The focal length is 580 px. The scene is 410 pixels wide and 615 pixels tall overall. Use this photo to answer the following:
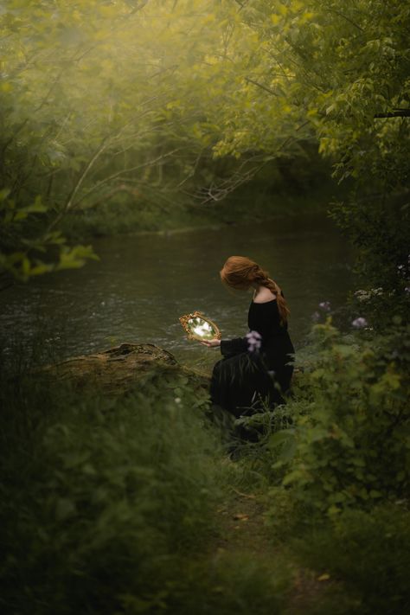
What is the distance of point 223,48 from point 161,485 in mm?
6846

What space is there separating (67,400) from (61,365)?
1.61 metres

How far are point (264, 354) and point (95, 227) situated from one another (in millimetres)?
16596

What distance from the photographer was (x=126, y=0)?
5.08m

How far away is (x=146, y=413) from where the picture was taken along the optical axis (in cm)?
352

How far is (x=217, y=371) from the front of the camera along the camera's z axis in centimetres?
566

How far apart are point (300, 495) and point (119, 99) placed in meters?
3.56

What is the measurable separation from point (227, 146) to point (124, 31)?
550 cm

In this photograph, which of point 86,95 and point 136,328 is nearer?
point 86,95

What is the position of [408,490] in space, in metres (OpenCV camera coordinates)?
(1.32, 1.19, 3.73)

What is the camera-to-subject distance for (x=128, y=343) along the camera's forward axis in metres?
6.02

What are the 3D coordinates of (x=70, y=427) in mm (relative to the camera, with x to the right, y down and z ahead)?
(-740, 662, 3166)

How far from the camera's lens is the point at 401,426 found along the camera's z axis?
146 inches

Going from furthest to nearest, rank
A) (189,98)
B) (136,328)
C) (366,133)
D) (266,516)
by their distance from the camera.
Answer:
(136,328) → (366,133) → (189,98) → (266,516)

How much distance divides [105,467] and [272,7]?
5.67 metres

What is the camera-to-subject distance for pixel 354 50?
624 centimetres

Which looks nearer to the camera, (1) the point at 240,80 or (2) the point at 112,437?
(2) the point at 112,437

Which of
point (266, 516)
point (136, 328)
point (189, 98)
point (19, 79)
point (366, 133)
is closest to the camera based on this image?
point (266, 516)

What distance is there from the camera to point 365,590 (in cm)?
297

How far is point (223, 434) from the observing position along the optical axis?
4.59 m

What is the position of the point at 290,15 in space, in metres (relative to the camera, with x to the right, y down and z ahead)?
(0.93, -3.20, 6.29)

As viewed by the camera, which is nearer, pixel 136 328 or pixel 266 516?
pixel 266 516

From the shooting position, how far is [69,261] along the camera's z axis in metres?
2.58
